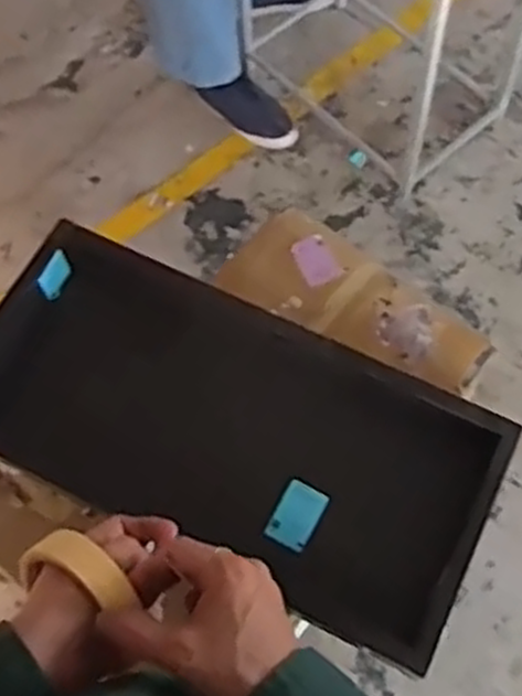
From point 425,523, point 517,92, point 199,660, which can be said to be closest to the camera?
point 199,660

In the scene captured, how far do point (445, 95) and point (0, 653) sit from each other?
5.512ft

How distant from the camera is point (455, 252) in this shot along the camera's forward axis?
5.478ft

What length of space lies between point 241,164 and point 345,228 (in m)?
0.267

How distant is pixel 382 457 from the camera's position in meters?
0.830

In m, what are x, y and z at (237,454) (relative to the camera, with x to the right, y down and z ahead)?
(-0.022, 0.108, 0.871)

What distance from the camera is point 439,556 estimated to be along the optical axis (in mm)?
775

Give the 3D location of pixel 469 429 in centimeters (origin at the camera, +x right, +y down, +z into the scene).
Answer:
(20.0, 7.8, 79.9)

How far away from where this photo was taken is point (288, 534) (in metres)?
0.841

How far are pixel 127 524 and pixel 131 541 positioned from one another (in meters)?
0.024

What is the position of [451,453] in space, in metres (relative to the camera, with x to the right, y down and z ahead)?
(0.182, 0.101, 0.799)

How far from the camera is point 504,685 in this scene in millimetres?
1367

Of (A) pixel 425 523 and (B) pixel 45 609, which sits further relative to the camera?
(A) pixel 425 523

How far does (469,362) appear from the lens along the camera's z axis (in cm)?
90.0

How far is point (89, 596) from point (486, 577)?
1101 mm

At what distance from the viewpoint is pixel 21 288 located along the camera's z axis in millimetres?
911

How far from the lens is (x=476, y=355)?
2.956ft

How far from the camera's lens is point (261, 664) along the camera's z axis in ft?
1.426

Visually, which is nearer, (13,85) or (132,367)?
(132,367)

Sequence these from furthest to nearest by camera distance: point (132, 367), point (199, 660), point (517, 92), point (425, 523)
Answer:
point (517, 92)
point (132, 367)
point (425, 523)
point (199, 660)

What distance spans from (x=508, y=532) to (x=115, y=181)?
1.060m

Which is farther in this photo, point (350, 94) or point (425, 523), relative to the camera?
point (350, 94)

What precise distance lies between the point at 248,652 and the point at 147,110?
62.83 inches
